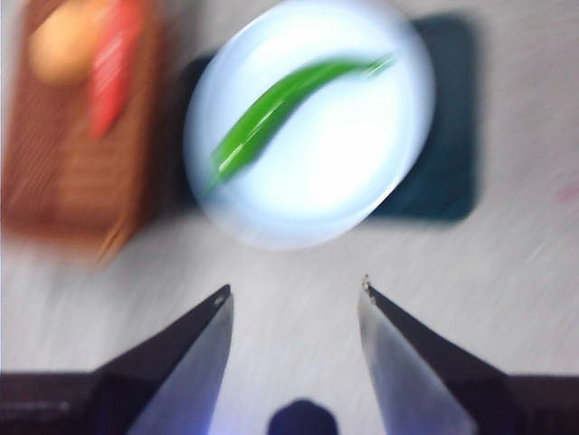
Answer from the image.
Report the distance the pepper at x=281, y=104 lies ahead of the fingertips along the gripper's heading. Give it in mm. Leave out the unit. 234
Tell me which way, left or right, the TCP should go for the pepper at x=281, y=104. left
